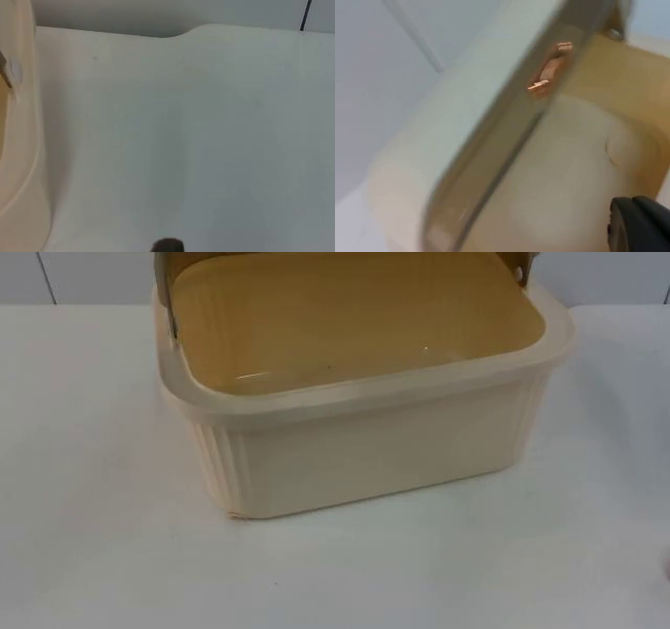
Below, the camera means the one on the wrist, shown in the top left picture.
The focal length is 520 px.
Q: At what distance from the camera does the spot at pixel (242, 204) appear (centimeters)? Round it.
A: about 49 cm
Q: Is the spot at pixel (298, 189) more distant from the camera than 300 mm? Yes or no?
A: yes
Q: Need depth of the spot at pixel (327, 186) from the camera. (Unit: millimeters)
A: about 497 mm
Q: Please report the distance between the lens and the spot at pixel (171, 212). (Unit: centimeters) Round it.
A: about 49 cm
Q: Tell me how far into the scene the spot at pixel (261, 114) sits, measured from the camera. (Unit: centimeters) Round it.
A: about 55 cm
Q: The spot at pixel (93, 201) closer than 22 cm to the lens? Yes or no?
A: no
